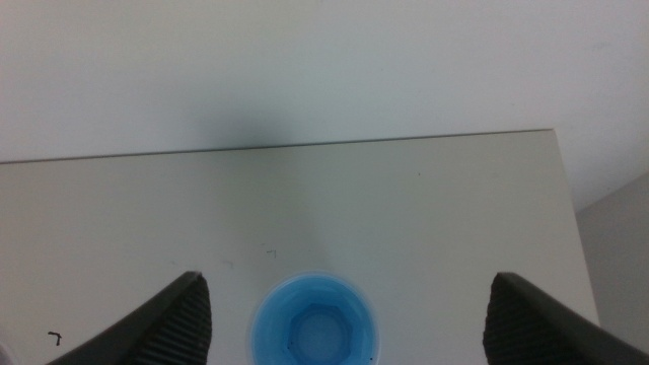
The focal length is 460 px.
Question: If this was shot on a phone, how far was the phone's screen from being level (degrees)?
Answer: 19 deg.

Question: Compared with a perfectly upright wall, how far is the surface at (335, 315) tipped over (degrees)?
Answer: 85 deg.

